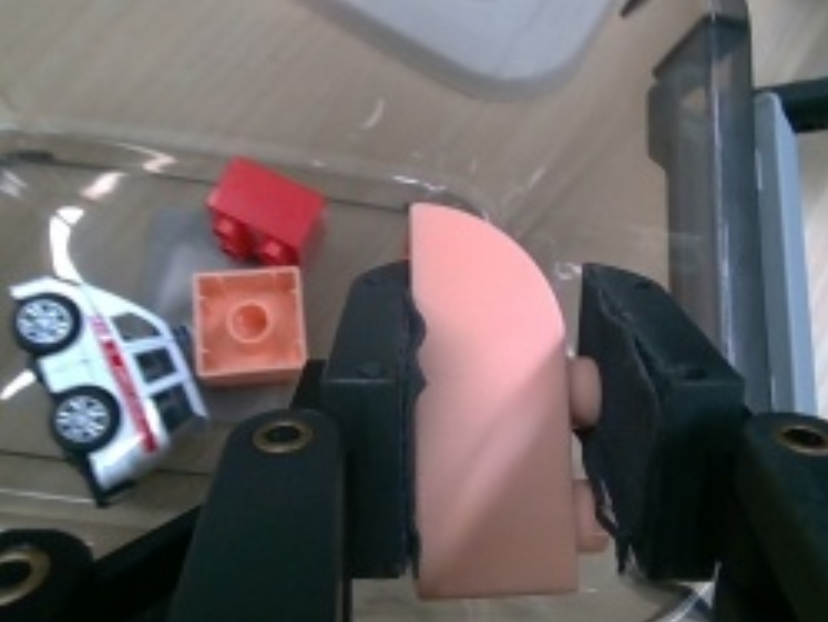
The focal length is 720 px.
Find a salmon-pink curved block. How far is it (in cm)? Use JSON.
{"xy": [487, 404], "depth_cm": 9.7}
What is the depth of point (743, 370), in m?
0.132
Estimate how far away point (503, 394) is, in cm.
9.7
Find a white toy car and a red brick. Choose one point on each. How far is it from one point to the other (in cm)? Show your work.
White toy car: pixel (101, 377), depth: about 19.0 cm
Red brick: pixel (267, 211), depth: about 22.0 cm
Difference in the image plane: about 6.0 cm
Depth difference = 22.0 - 19.0 = 3.0 cm
Straight-line distance = sqrt(difference in the image plane^2 + depth difference^2) = sqrt(6.0^2 + 3.0^2) = 6.7 cm
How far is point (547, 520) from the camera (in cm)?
9.4
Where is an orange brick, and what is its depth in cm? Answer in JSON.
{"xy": [247, 327], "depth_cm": 21.9}
